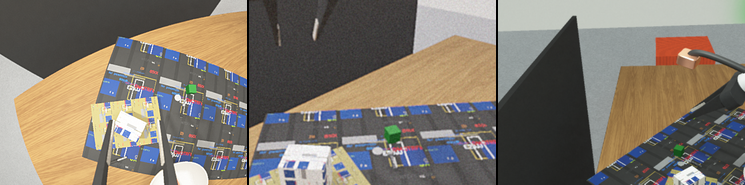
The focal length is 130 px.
The distance from the box located at <129, 126> to the bolt located at <182, 109> is 19.4 cm.
Of the plug located at <117, 160> and the box located at <129, 126>, the more distant from the viewpoint is the plug.
The book located at <132, 108> is at a depth of 36.1 cm.
The depth of the block located at <191, 89> is 37.4 cm.
In this image, the depth of the coin located at <177, 97> is roughly 39.4 cm.
The bolt located at <182, 109> lies at roughly 37.9 cm from the camera.
Depth comparison of the spot at pixel <21, 158> and the spot at pixel <207, 105>: the farther is the spot at pixel <21, 158>.
The image puts the spot at pixel <209, 94> at a depth of 39.2 cm.
